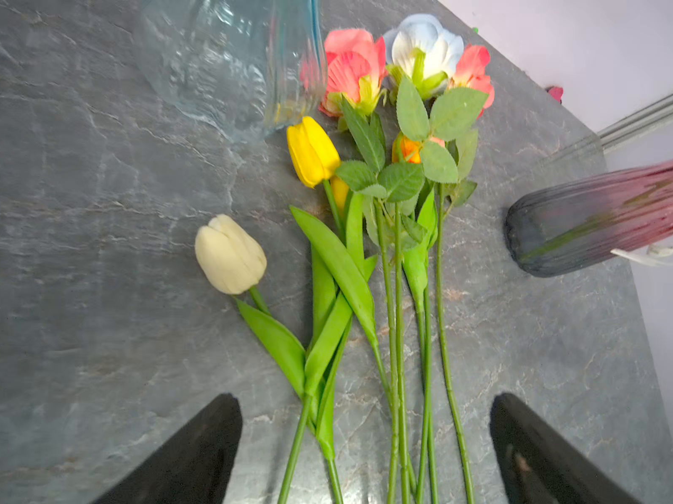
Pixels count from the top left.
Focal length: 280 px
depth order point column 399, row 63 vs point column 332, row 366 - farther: Point column 399, row 63.
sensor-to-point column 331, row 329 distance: 0.199 m.
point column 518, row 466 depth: 0.076 m.
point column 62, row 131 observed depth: 0.177 m.
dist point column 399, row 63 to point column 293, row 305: 0.219 m.
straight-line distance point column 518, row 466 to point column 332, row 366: 0.131 m.
